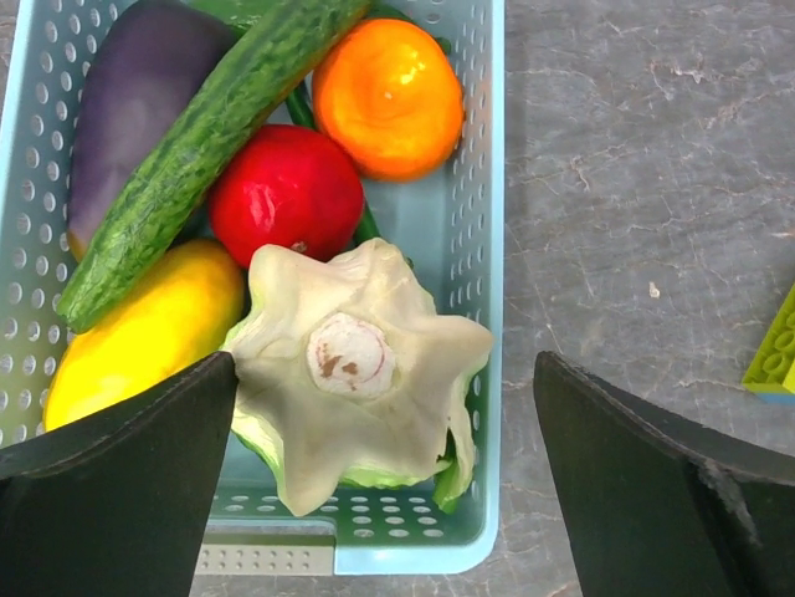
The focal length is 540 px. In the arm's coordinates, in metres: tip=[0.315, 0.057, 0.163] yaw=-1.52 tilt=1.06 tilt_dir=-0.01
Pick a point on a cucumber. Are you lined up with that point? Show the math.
Cucumber: pixel (201, 137)
Where the gripper would land, going straight down: (384, 360)
Gap right in the image ≈ -0.070 m
Gap up in the image ≈ 0.095 m
Image right, in the arm's axes = (cos(yaw), sin(yaw)) = (cos(-1.52), sin(-1.52)) = (0.051, -0.999)
Image up, in the arm's axes = (-sin(yaw), cos(yaw)) = (0.999, 0.051)
Move = gap right × image right + gap up × image up = -0.070 × (0.051, -0.999) + 0.095 × (0.999, 0.051) = (0.091, 0.075) m
Goal = tip + move = (0.315, 0.057) + (0.091, 0.075) = (0.406, 0.132) m
Distance to move = √(0.091² + 0.075²) = 0.118 m
Lined up (within 0.02 m)? 0.118 ≥ 0.02, so no
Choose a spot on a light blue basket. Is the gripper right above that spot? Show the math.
Light blue basket: pixel (482, 249)
Where the gripper would land, going straight down: (384, 360)
Gap right in the image ≈ 0.053 m
Gap up in the image ≈ 0.055 m
Image right, in the arm's axes = (cos(yaw), sin(yaw)) = (cos(-1.52), sin(-1.52)) = (0.051, -0.999)
Image up, in the arm's axes = (-sin(yaw), cos(yaw)) = (0.999, 0.051)
Move = gap right × image right + gap up × image up = 0.053 × (0.051, -0.999) + 0.055 × (0.999, 0.051) = (0.058, -0.050) m
Goal = tip + move = (0.315, 0.057) + (0.058, -0.050) = (0.373, 0.007) m
Distance to move = √(0.058² + (-0.050)²) = 0.077 m
Lined up (within 0.02 m)? 0.077 ≥ 0.02, so no
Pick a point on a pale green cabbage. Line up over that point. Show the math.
Pale green cabbage: pixel (350, 435)
Where the gripper would land, going straight down: (384, 360)
Gap right in the image ≈ -0.009 m
Gap up in the image ≈ -0.021 m
Image right, in the arm's axes = (cos(yaw), sin(yaw)) = (cos(-1.52), sin(-1.52)) = (0.051, -0.999)
Image up, in the arm's axes = (-sin(yaw), cos(yaw)) = (0.999, 0.051)
Move = gap right × image right + gap up × image up = -0.009 × (0.051, -0.999) + (-0.021) × (0.999, 0.051) = (-0.021, 0.008) m
Goal = tip + move = (0.315, 0.057) + (-0.021, 0.008) = (0.294, 0.065) m
Distance to move = √((-0.021)² + 0.008²) = 0.022 m
Already lined up (within 0.02 m)? 0.022 ≥ 0.02, so no
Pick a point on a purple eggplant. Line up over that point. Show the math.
Purple eggplant: pixel (133, 106)
Where the gripper would land, going straight down: (384, 360)
Gap right in the image ≈ -0.104 m
Gap up in the image ≈ 0.116 m
Image right, in the arm's axes = (cos(yaw), sin(yaw)) = (cos(-1.52), sin(-1.52)) = (0.051, -0.999)
Image up, in the arm's axes = (-sin(yaw), cos(yaw)) = (0.999, 0.051)
Move = gap right × image right + gap up × image up = -0.104 × (0.051, -0.999) + 0.116 × (0.999, 0.051) = (0.111, 0.110) m
Goal = tip + move = (0.315, 0.057) + (0.111, 0.110) = (0.426, 0.167) m
Distance to move = √(0.111² + 0.110²) = 0.156 m
Already lined up (within 0.02 m)? 0.156 ≥ 0.02, so no
